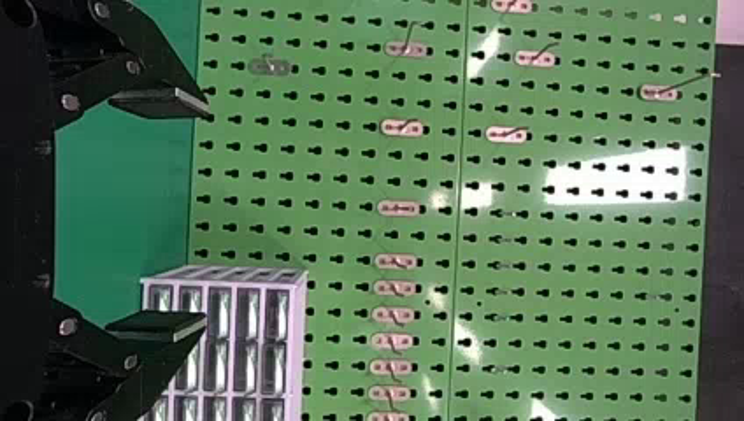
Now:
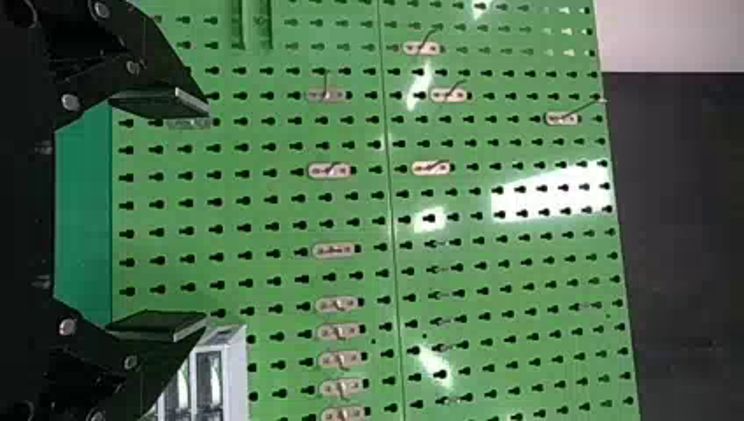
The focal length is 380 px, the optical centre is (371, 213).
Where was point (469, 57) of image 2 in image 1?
[563, 17]
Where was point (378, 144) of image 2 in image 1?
[454, 105]
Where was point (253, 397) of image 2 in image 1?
[308, 338]
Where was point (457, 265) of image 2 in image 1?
[520, 238]
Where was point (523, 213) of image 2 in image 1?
[599, 192]
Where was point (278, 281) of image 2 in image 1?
[341, 232]
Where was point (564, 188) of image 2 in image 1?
[648, 170]
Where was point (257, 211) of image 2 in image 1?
[327, 162]
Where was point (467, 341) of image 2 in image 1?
[522, 314]
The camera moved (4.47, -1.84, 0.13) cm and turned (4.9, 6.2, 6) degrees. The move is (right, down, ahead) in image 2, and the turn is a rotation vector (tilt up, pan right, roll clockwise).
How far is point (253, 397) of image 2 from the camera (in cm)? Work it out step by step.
Match in image 1: (308, 338)
Lens distortion: small
Without the rotation = (308, 338) rotated by (-4.9, -6.2, -6) degrees = (278, 387)
Parallax in x = 278 - 253 = 25 px
Pixels from centre = 278 - 371 = -93 px
Depth = (focal length * move right - pixels from centre * move ahead) / parallax = (380 * 4.47 - (-93) * 0.13) / 25 = (1698.6 - (-12.09)) / 25 = 1710.69 / 25 = 68.4 cm
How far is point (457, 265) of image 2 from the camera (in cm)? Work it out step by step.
Match in image 1: (520, 238)
Lens distortion: small
Without the rotation = (520, 238) rotated by (-4.9, -6.2, -6) degrees = (479, 256)
Parallax in x = 479 - 457 = 22 px
Pixels from centre = 479 - 371 = 108 px
Depth = (focal length * move right - pixels from centre * move ahead) / parallax = (380 * 4.47 - 108 * 0.13) / 22 = (1698.6 - 14.04) / 22 = 1684.56 / 22 = 76.6 cm
